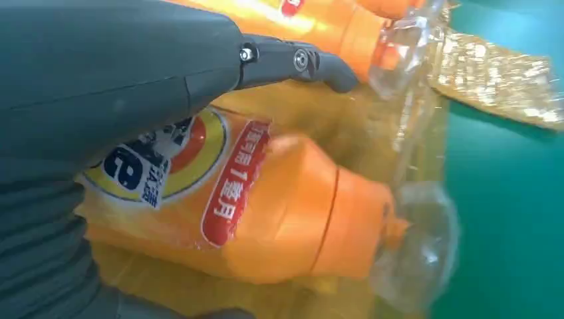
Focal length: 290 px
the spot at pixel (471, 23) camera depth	28.9 cm.
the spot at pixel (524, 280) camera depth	16.4 cm.
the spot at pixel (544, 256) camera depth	17.2 cm.
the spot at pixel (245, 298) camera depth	15.0 cm.
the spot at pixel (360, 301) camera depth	15.3 cm.
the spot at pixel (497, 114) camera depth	22.8 cm.
